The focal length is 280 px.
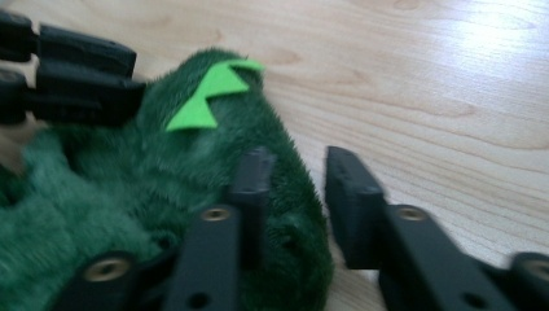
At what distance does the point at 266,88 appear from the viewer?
143 mm

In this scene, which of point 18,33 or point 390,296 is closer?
point 390,296

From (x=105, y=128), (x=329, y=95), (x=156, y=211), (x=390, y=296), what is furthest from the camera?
(x=329, y=95)

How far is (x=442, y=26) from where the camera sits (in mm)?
143

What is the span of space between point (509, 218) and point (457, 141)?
1.31 inches

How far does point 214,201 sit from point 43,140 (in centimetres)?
6.9

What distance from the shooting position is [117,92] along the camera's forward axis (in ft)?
0.33

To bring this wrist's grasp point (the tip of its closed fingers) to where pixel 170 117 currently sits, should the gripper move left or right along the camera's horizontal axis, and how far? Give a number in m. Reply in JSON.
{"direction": "left", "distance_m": 0.045}

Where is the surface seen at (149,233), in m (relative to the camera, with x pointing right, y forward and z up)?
(-0.037, 0.083, -0.023)

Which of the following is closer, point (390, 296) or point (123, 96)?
point (390, 296)

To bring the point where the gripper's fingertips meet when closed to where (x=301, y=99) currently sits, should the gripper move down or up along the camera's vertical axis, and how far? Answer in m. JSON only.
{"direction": "up", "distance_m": 0.034}

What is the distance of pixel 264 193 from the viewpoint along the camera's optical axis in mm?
70

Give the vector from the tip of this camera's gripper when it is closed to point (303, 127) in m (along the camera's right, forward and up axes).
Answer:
(0.005, 0.017, 0.019)

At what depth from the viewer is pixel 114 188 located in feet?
0.31

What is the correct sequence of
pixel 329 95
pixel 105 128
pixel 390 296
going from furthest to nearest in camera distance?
pixel 329 95 → pixel 105 128 → pixel 390 296

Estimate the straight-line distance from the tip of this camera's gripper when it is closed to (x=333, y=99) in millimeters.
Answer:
44

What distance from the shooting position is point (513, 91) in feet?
0.40

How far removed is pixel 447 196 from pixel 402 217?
5.5 cm

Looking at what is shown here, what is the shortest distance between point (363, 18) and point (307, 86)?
0.177 feet

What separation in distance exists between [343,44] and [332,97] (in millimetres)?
35

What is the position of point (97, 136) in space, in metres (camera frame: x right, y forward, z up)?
(-0.069, 0.109, 0.007)

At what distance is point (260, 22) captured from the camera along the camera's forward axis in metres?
0.17

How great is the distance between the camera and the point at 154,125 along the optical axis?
99 millimetres

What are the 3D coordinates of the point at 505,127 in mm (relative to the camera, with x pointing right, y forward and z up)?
(95, 115, 11)

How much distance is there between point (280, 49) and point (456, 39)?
88 mm

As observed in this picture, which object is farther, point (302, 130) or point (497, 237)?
point (302, 130)

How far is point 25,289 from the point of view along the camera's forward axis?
71mm
